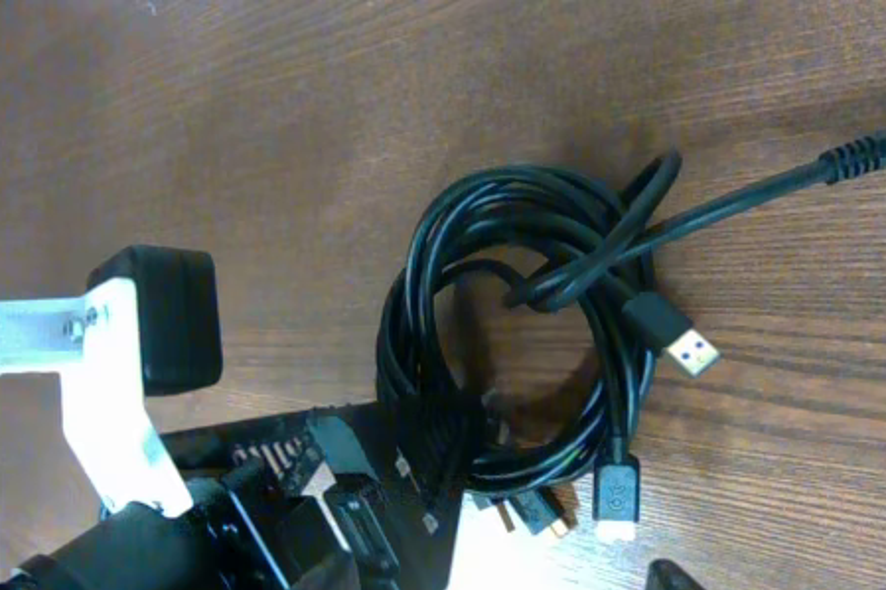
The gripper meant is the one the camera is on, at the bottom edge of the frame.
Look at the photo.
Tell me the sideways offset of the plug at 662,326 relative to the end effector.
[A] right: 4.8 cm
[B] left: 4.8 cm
A
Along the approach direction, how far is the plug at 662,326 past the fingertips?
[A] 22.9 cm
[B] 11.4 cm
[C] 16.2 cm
B
